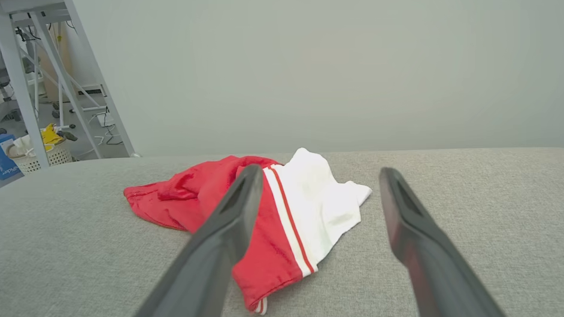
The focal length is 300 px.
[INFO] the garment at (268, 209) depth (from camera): 274 millimetres
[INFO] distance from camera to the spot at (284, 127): 737 millimetres
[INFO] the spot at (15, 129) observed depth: 2407 millimetres
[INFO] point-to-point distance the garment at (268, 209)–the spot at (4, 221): 424 millimetres
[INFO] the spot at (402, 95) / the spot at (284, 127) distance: 290 millimetres
